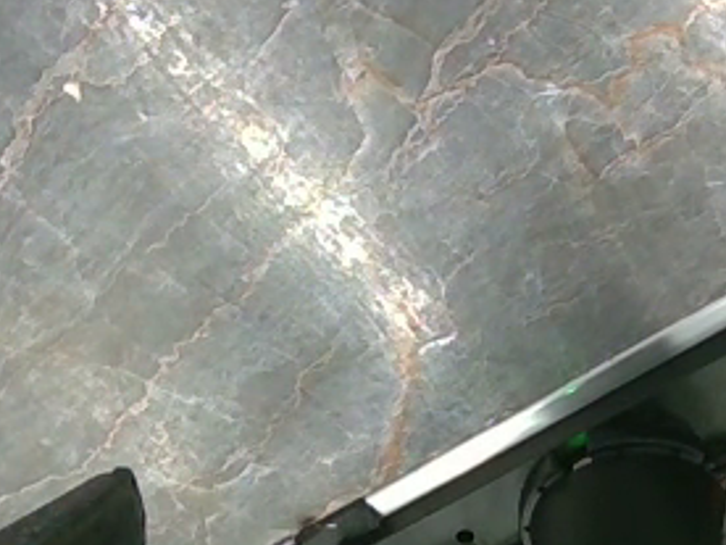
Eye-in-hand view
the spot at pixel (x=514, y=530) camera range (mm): 325
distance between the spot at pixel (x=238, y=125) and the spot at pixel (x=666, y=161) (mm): 113
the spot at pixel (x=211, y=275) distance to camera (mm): 302
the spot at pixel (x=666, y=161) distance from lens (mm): 270
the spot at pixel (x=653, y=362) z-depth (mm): 301
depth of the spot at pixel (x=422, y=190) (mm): 282
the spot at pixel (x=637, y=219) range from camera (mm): 279
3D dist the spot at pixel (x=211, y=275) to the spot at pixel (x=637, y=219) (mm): 122
